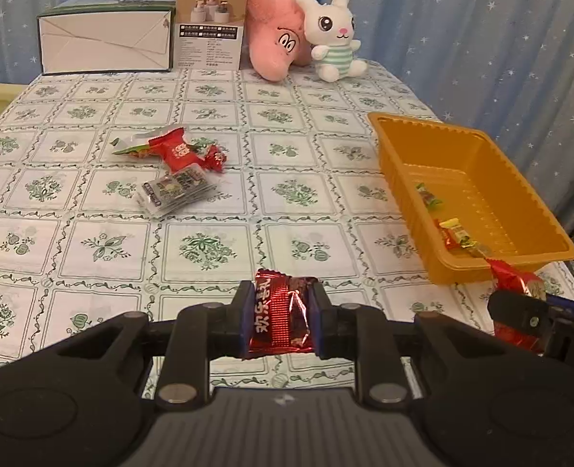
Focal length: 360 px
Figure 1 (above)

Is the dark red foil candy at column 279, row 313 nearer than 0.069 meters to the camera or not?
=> no
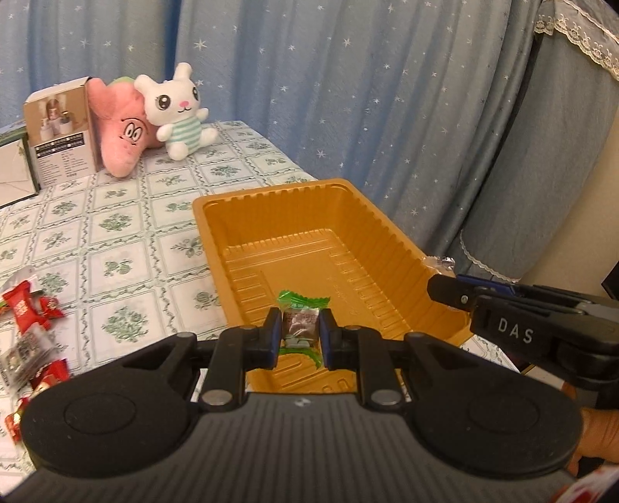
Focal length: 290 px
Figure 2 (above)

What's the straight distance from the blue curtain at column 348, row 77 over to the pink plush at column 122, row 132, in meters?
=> 0.625 meters
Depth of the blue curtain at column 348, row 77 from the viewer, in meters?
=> 0.737 meters
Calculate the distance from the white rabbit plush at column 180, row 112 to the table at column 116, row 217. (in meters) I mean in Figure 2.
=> 0.228 meters
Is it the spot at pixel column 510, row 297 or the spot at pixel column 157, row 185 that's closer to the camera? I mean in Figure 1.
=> the spot at pixel column 510, row 297
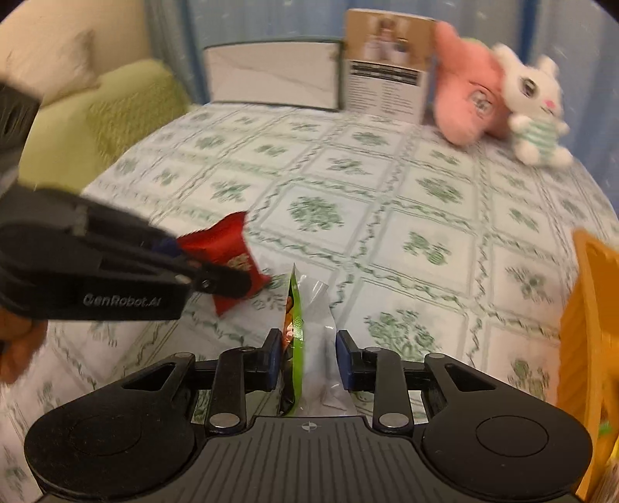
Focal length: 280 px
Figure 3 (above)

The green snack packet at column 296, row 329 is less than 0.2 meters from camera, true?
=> yes
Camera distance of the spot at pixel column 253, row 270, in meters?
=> 0.181 meters
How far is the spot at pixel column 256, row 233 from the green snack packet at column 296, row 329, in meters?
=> 0.125 meters
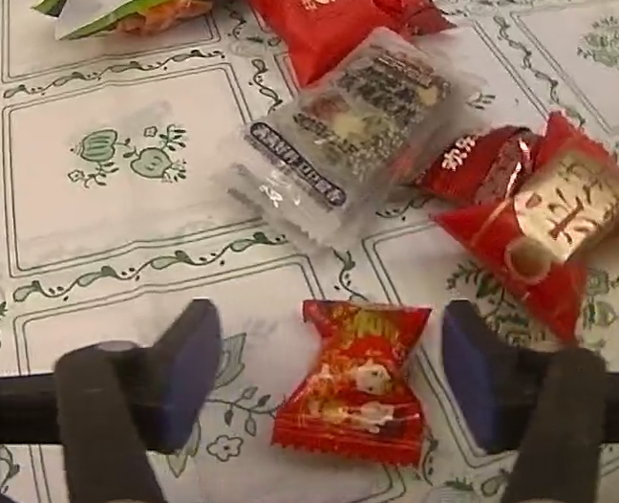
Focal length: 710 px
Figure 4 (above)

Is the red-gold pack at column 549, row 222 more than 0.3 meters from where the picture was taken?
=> no
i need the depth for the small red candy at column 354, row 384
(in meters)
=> 0.167 meters
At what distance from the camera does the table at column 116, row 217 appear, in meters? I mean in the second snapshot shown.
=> 0.357 meters
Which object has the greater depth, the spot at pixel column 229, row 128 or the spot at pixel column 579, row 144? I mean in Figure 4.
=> the spot at pixel column 229, row 128
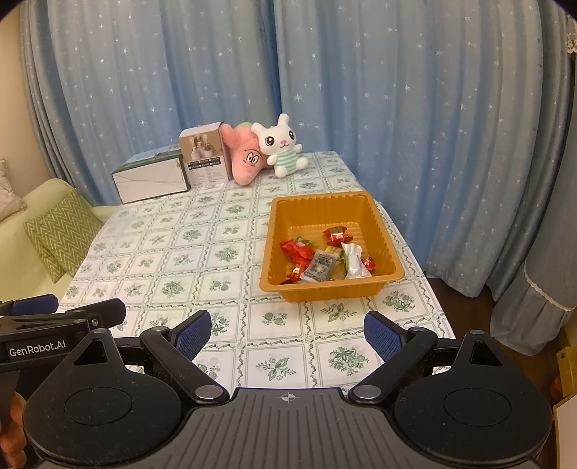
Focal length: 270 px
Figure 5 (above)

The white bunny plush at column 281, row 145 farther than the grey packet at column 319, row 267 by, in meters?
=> 0.295 meters
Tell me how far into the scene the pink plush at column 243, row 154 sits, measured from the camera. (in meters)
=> 0.788 meters
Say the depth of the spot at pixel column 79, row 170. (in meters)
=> 1.217 meters
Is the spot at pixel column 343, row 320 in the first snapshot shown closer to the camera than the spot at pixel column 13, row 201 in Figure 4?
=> yes
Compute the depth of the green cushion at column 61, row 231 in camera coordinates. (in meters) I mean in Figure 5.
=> 1.039 meters
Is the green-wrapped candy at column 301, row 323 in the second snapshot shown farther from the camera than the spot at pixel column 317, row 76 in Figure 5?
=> no
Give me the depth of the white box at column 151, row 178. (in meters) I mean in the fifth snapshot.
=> 0.780 meters
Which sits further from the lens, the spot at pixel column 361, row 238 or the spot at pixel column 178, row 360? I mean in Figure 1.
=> the spot at pixel column 361, row 238
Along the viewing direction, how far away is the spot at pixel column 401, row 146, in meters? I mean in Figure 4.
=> 0.201 meters
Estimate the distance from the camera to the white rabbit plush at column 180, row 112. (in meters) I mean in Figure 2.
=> 0.455 meters
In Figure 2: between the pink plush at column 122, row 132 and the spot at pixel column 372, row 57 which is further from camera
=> the spot at pixel column 372, row 57
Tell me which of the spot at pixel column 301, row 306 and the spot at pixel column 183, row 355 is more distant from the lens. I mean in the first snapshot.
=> the spot at pixel column 301, row 306
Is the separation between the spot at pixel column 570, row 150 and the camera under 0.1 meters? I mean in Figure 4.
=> no
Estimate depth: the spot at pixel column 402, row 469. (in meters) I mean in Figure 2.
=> 0.038 meters
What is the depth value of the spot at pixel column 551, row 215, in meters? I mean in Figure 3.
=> 0.242 meters
